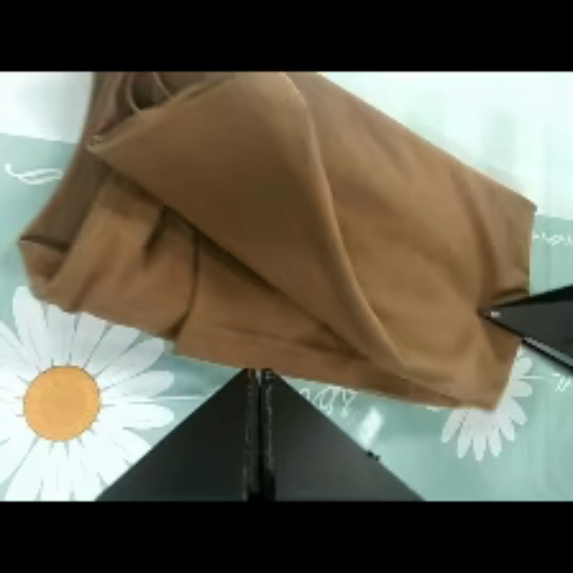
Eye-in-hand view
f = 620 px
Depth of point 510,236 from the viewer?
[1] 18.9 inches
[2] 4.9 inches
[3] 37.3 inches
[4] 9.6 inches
1
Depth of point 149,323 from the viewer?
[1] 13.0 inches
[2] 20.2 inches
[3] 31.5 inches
1
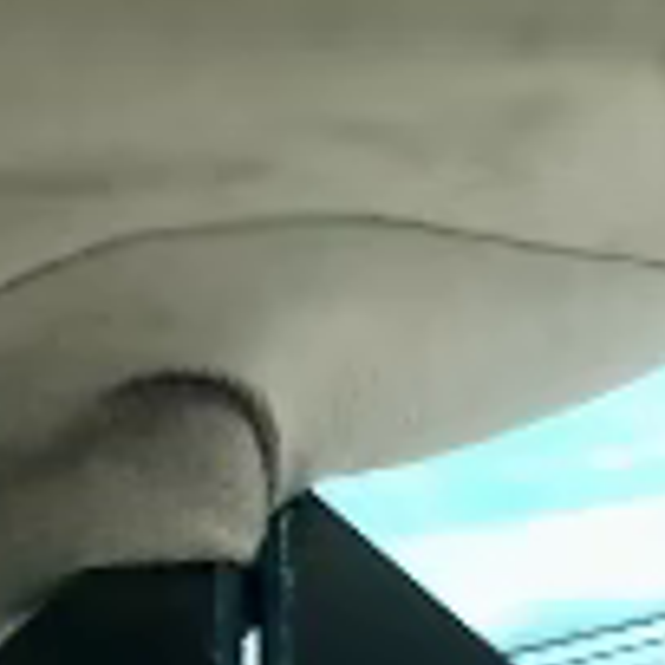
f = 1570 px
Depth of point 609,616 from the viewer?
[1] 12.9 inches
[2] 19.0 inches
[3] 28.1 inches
2
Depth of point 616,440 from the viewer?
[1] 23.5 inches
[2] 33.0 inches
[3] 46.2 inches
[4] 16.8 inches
4
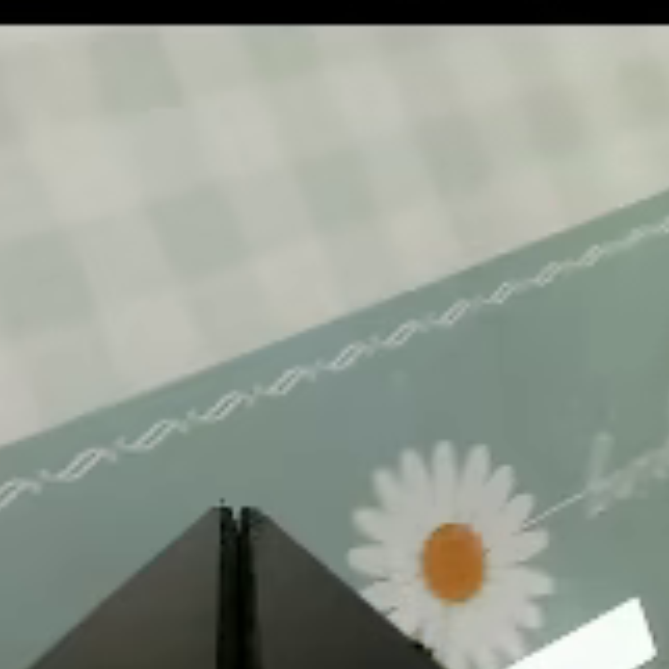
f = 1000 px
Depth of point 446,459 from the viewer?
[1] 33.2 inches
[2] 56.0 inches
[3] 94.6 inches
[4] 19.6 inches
4
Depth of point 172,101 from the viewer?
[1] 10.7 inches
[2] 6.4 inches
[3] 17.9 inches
3
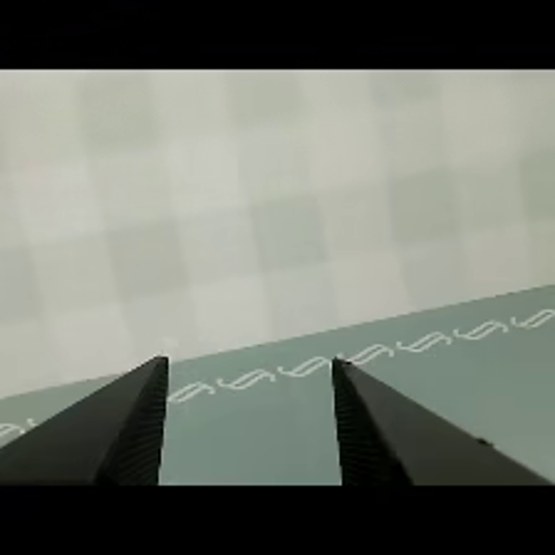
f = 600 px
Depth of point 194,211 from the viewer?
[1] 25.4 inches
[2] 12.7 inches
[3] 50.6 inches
2
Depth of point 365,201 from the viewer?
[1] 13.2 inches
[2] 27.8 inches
1
